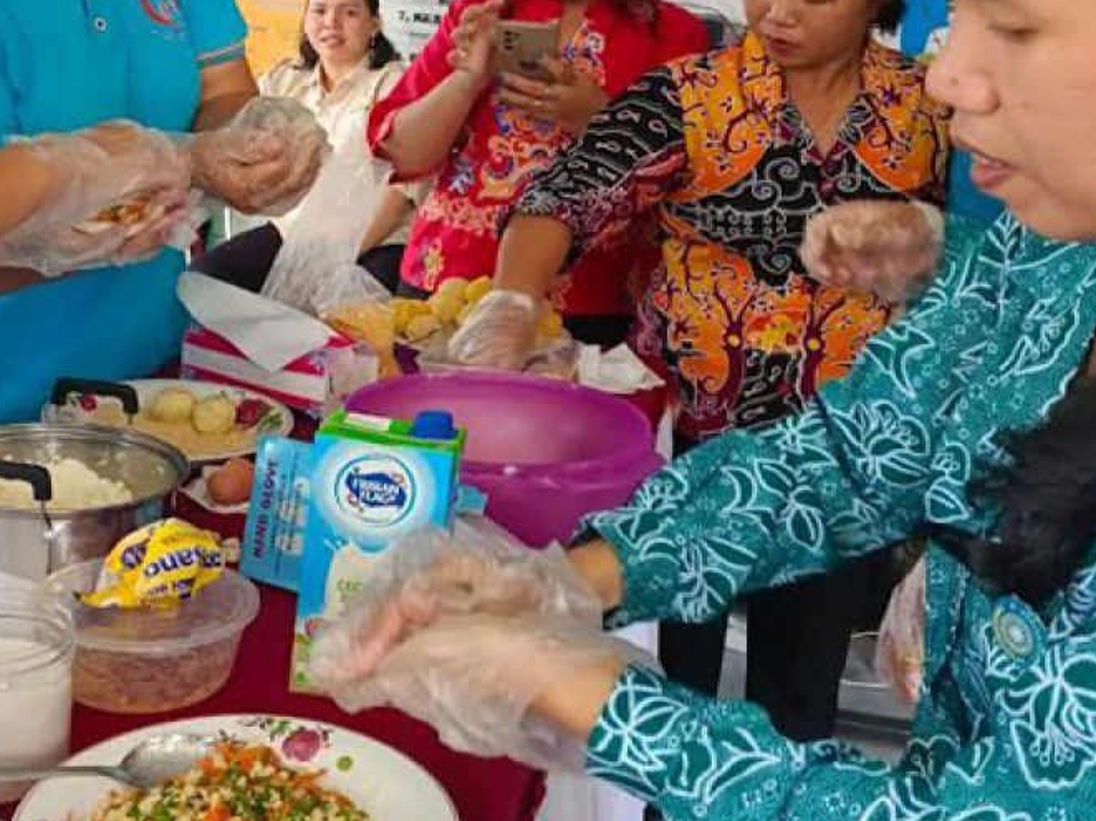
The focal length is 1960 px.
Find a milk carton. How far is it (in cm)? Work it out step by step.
Position in the image: (366, 510)
Edges: (290, 682), (426, 411)
Size in the image = √((426 - 290)² + (682 - 411)²) = 303 px
True size ≈ 21.4 cm
Depth = focal length · true size / size in the image = 1960 · 21.4 / 303 = 138.4 cm
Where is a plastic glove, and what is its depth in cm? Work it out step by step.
Position in the image: (472, 679)
Edges: (313, 671), (636, 659)
Size in the image = √((636 - 313)² + (671 - 659)²) = 323 px
True size ≈ 18.9 cm
Depth = focal length · true size / size in the image = 1960 · 18.9 / 323 = 114.7 cm
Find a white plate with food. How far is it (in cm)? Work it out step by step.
Position in the image: (177, 412)
Edges: (53, 399), (293, 429)
Size in the image = √((293 - 53)² + (429 - 399)²) = 242 px
True size ≈ 21.7 cm
Depth = focal length · true size / size in the image = 1960 · 21.7 / 242 = 175.8 cm
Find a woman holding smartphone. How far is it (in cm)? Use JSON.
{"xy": [537, 72], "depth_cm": 254.1}
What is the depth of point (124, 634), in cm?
131.9
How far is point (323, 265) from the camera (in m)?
2.198
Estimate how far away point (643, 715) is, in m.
1.104
